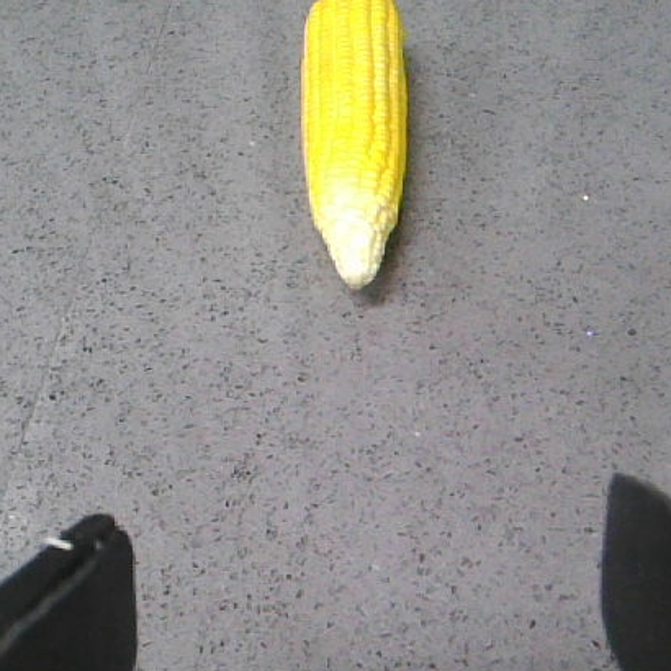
Q1. At what distance from the camera does the corn @ 354,77 appear?
1. 14 inches
2. 3 inches
3. 2 inches
4. 7 inches
A1. 1

Q2. What's the left-right and up-down distance between where the gripper is pointing and the corn @ 354,77?
1. left 0 inches and up 2 inches
2. left 0 inches and down 2 inches
A2. 1

